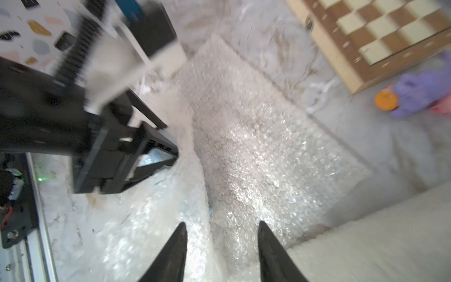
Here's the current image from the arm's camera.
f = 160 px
The forward offset of the bubble wrap at (279, 170) from the gripper's fingertips along the gripper's pointing direction is 11.8 centimetres.
The left-right offset of the bubble wrap at (279, 170) with respect to the end effector is 7.8 centimetres to the right.
